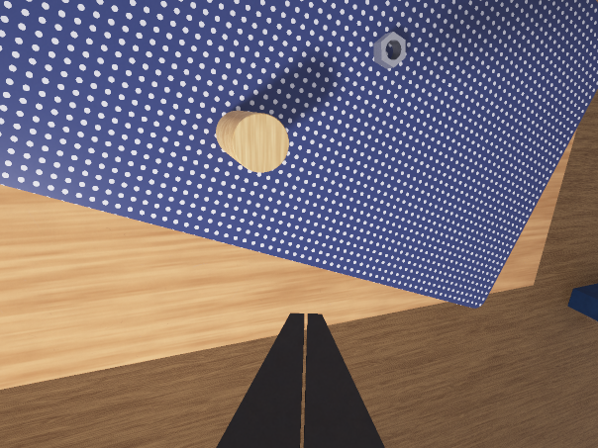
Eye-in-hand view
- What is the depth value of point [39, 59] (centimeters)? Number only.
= 24.7
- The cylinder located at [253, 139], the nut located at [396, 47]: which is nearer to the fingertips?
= cylinder
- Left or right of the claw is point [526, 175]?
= right
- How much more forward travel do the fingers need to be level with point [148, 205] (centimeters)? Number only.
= 17.4
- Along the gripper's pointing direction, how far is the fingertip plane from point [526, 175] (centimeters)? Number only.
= 33.6
